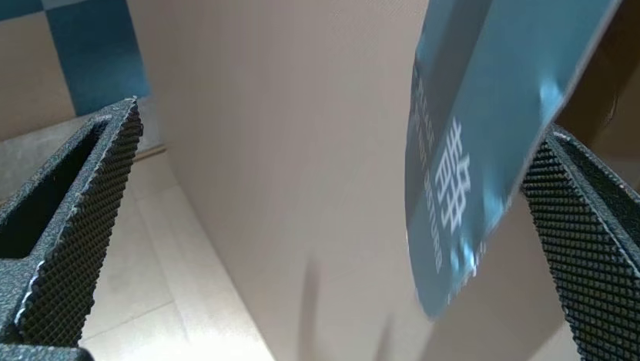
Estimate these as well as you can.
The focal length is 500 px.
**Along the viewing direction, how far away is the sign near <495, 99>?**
11.3 centimetres.

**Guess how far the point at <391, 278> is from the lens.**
36.6 centimetres.

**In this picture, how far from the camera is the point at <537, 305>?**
23.7 centimetres.

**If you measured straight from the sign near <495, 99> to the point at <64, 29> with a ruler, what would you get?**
191.9 centimetres.

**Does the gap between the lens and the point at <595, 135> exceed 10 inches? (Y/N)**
N.

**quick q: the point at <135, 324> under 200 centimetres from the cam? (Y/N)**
Y.

